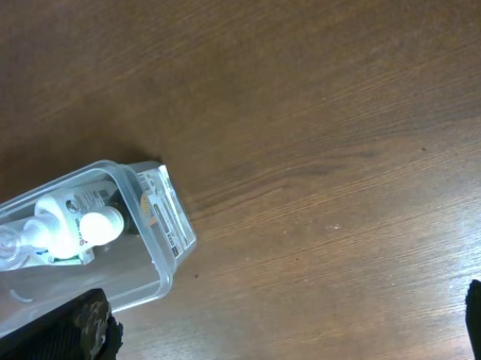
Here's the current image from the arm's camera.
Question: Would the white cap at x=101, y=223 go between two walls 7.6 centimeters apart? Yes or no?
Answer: yes

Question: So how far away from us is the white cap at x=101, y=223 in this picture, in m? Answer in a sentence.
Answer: Seen from the camera, the white cap at x=101, y=223 lies at a depth of 0.29 meters.

